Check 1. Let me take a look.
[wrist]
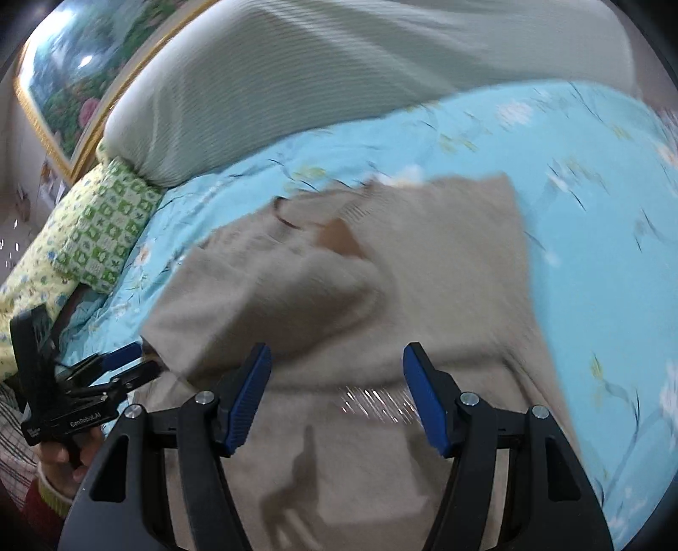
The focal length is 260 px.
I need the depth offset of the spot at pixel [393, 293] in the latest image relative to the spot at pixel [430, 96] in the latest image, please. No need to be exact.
About -16 centimetres
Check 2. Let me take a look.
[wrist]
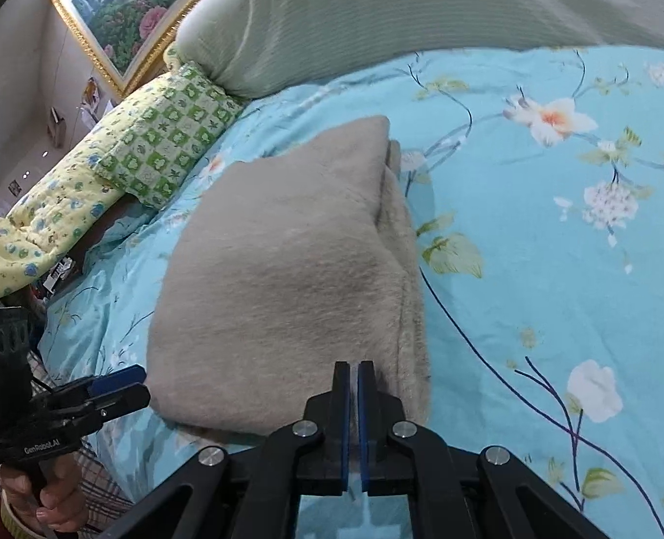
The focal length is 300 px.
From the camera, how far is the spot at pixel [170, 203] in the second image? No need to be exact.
About 56 centimetres
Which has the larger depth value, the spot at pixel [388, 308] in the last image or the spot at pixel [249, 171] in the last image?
The spot at pixel [249, 171] in the last image
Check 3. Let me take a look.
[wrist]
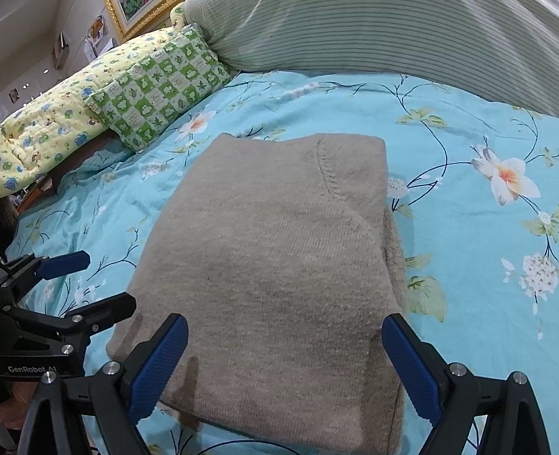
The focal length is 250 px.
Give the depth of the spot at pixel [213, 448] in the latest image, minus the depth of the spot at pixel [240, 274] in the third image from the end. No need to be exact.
-17 centimetres
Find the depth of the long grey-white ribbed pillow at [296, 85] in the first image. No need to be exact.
About 38 centimetres
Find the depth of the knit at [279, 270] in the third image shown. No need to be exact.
About 16 centimetres
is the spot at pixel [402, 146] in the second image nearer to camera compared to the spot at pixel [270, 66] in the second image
Yes
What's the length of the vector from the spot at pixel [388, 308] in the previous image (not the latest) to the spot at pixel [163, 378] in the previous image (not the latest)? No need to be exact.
About 17 centimetres
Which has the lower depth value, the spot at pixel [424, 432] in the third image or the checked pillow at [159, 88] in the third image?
The spot at pixel [424, 432] in the third image
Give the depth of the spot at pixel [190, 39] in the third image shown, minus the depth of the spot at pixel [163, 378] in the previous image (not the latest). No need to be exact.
30 centimetres
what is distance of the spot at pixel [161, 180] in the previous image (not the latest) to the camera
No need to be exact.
About 55 centimetres
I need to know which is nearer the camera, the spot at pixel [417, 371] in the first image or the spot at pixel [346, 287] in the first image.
The spot at pixel [417, 371] in the first image
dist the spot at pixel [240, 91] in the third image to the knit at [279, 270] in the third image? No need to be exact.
About 49 centimetres
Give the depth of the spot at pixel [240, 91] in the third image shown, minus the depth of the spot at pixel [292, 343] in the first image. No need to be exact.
30 centimetres
